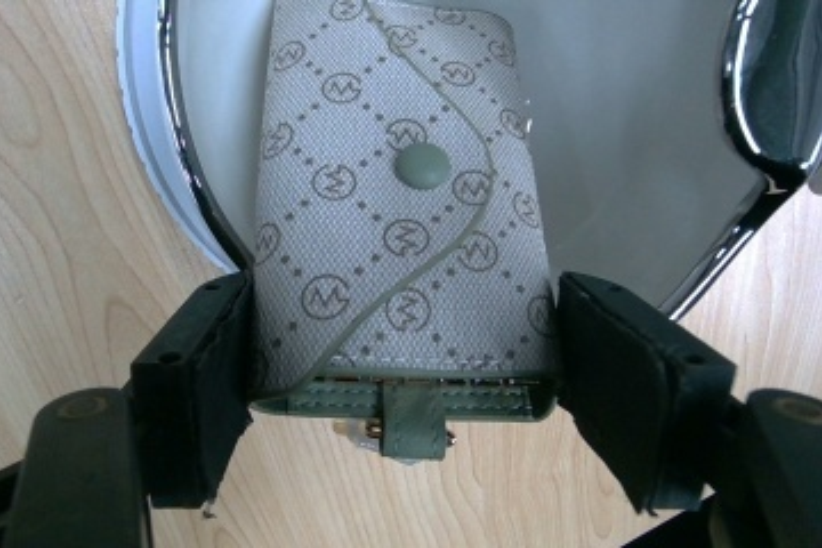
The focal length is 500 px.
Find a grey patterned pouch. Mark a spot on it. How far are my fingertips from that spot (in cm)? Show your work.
Where the fingertips would meet: pixel (403, 311), depth ≈ 11.2 cm
Grey patterned pouch: pixel (403, 302), depth ≈ 8.3 cm
Ahead = object depth - fingertip depth = 8.3 - 11.2 = -2.9 cm
Right of the fingertips ≈ -0.2 cm
Down from the fingertips ≈ -0.4 cm
Straight-line distance = √(ahead² + right² + down²) = √((-2.9)² + (-0.2)² + (-0.4)²) = 2.9 cm
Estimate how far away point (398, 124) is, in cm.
8.9
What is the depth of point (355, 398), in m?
0.084
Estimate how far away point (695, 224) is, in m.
0.105
